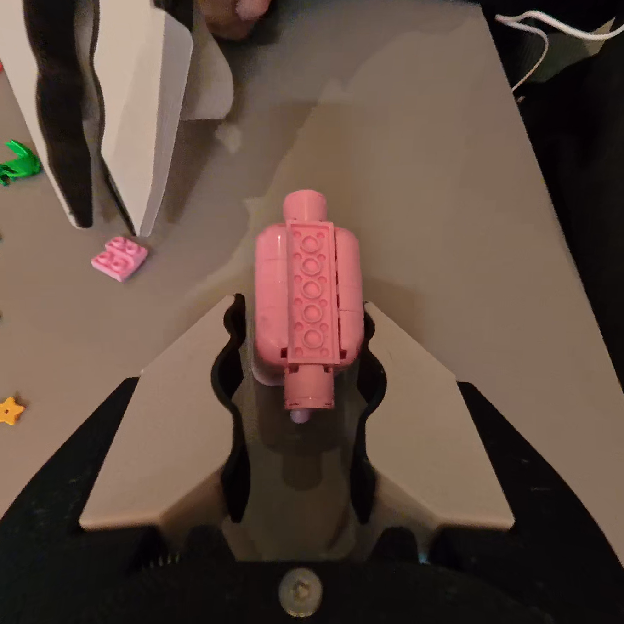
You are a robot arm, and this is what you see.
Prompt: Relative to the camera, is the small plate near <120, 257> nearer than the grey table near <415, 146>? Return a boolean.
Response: True

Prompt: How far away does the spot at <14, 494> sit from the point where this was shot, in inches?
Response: Approx. 4.8 in

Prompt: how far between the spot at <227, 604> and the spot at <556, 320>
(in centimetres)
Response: Approx. 19.8 cm

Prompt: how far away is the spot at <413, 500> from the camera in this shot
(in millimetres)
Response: Approx. 64 mm

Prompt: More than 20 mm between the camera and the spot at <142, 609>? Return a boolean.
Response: True

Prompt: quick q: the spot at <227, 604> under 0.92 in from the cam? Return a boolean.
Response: False

